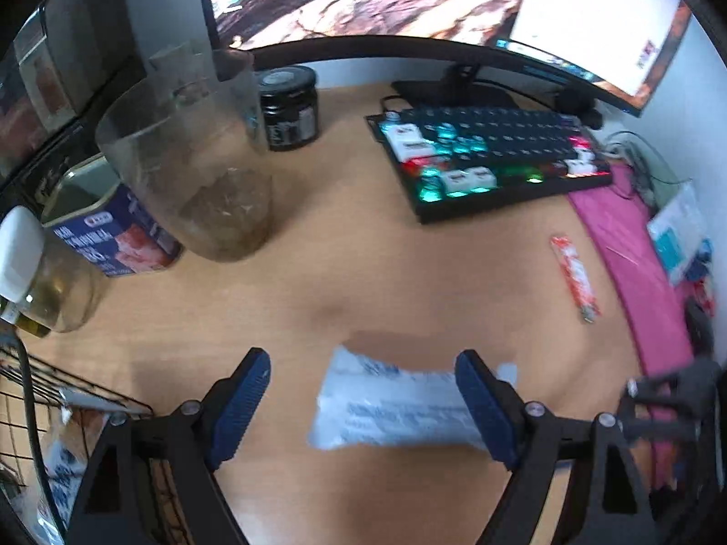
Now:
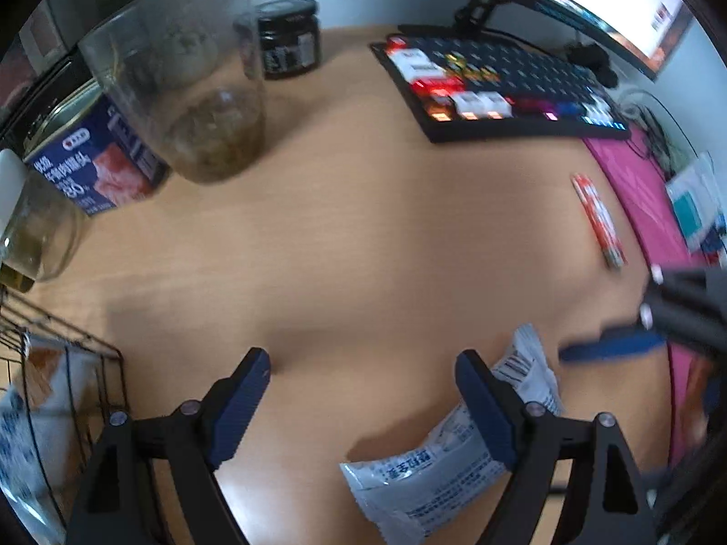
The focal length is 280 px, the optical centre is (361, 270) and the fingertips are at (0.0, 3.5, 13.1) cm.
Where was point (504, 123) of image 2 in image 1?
[489, 195]
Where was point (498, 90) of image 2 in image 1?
[484, 163]
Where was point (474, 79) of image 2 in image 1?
[462, 153]
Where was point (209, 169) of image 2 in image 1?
[223, 249]
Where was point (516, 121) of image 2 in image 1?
[500, 191]
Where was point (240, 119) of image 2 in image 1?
[251, 207]
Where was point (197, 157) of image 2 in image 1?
[211, 237]
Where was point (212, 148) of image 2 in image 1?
[225, 235]
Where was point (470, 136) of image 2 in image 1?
[457, 213]
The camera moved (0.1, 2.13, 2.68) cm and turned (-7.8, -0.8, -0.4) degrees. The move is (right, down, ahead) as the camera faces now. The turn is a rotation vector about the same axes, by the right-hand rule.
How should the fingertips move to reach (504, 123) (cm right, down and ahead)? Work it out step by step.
Match in image 1: (489, 195)
Lens distortion: too large to triangulate
Depth by eye ≈ 16.2 cm
Right of the camera ≈ 10.3 cm
Down from the camera ≈ -10.6 cm
From the fingertips = (right, down, depth) − fingertips = (10.3, -10.6, 16.2) − (0.0, 3.5, 13.1) = (10.3, -14.1, 3.1) cm
Would the fingertips close on that exact spot? no
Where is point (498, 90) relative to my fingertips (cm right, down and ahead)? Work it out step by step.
Match in image 1: (484, 163)
Lens distortion: too large to triangulate
Depth by eye ≈ 16.3 cm
Right of the camera ≈ 10.5 cm
Down from the camera ≈ -13.8 cm
From the fingertips = (right, down, depth) − fingertips = (10.5, -13.8, 16.3) − (0.0, 3.5, 13.1) = (10.5, -17.3, 3.2) cm
Would the fingertips close on that exact spot? no
